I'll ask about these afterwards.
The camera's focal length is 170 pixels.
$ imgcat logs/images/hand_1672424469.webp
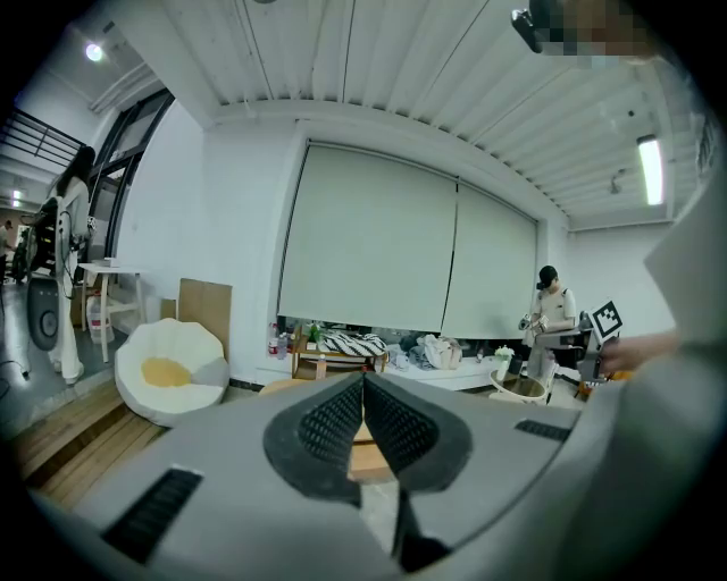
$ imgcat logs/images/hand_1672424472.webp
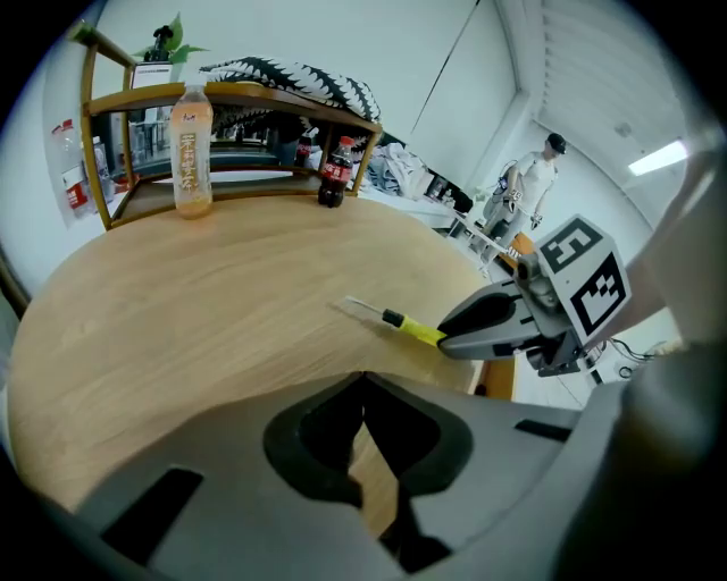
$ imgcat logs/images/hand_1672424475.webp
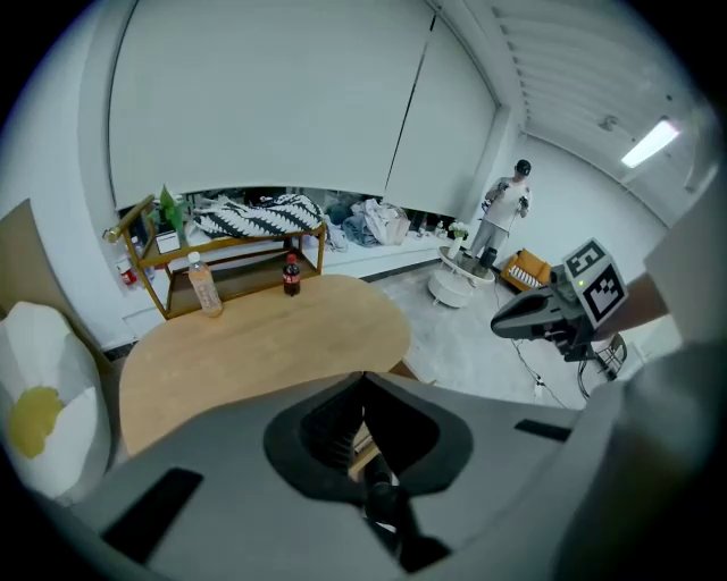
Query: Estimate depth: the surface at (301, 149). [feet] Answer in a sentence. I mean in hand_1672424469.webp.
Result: I'd say 4.3 feet.
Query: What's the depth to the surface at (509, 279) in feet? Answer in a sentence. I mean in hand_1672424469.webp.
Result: The camera is 6.3 feet from the surface at (509, 279).
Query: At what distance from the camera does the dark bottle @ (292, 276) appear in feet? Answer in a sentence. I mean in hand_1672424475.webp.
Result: The depth is 1.9 feet.
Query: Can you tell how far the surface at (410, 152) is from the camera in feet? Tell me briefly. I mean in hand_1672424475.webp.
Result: Roughly 3.8 feet from the viewpoint.
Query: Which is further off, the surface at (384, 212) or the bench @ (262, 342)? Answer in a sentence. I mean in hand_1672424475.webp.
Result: That's the surface at (384, 212).
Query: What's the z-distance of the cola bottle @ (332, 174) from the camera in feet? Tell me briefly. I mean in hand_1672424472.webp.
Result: Looks like 1.1 feet.
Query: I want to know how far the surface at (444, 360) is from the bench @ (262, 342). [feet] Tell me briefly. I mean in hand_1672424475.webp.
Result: Best guess: 3.8 feet.
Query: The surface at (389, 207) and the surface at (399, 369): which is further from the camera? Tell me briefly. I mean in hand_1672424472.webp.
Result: The surface at (389, 207), by depth.
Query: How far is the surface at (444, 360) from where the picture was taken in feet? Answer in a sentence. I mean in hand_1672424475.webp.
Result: Its depth is about 3.7 feet.
